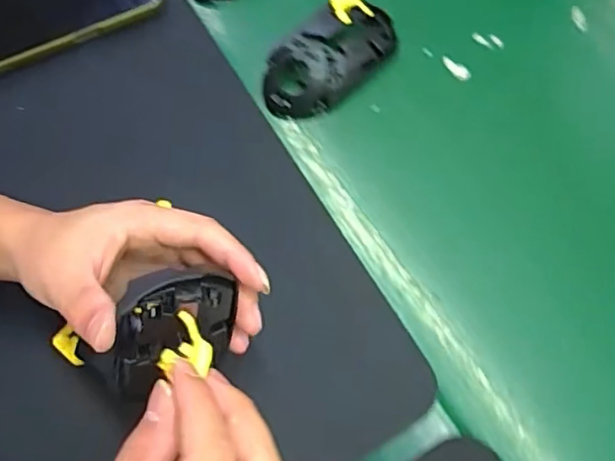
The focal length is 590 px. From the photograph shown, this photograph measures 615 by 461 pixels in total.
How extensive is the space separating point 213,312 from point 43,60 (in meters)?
0.294

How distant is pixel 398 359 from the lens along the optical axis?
1.327 feet

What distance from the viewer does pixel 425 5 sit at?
25.67 inches

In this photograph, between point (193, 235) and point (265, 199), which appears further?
point (265, 199)

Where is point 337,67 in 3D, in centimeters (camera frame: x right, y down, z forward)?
(2.2, -12.4, 44.1)

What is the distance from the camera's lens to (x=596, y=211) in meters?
0.509

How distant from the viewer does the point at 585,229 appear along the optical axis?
0.516 m

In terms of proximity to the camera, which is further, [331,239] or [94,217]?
[331,239]

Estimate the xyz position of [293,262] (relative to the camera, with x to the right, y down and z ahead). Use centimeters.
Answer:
(-1.1, 2.3, 43.6)

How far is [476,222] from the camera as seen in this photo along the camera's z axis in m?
0.554

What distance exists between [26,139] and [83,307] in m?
0.246

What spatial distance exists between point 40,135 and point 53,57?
64 mm

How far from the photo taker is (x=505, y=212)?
543 millimetres

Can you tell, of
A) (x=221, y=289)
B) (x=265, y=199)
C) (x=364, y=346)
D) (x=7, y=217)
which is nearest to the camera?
(x=221, y=289)

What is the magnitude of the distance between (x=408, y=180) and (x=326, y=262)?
18.2 cm

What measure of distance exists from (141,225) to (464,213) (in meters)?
0.346

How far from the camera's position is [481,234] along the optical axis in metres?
0.555

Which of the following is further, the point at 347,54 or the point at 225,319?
the point at 347,54

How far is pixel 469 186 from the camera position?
550mm

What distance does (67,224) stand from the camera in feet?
1.021

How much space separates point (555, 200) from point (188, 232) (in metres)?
0.356

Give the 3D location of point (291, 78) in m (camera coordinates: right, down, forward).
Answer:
(-0.013, -0.119, 0.454)

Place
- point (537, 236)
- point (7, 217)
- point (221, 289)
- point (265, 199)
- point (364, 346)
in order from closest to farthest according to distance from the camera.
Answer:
point (221, 289), point (7, 217), point (364, 346), point (265, 199), point (537, 236)
